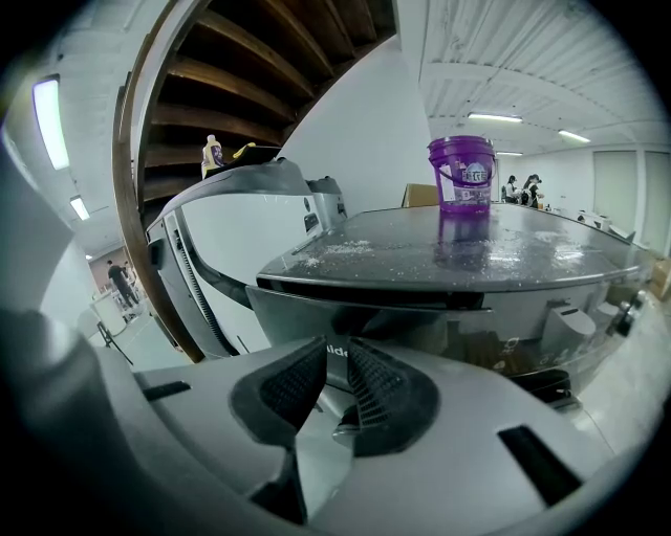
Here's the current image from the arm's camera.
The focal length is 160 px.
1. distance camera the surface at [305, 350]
~8.6 cm
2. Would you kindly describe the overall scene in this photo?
This is a wide-angle view of a bright indoor room with white walls and long ceiling lights, seen from behind a gripper with dark, textured fingers. In front of it is a glossy dark surface scattered with whitish specks, with a container resting on top. Brown steps rise at the upper left, and people can be seen in the background.
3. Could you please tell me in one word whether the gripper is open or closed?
Open
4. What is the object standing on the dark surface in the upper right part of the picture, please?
A purple bucket
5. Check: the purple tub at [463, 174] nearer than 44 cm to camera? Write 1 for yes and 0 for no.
1
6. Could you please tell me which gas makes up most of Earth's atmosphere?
Nitrogen
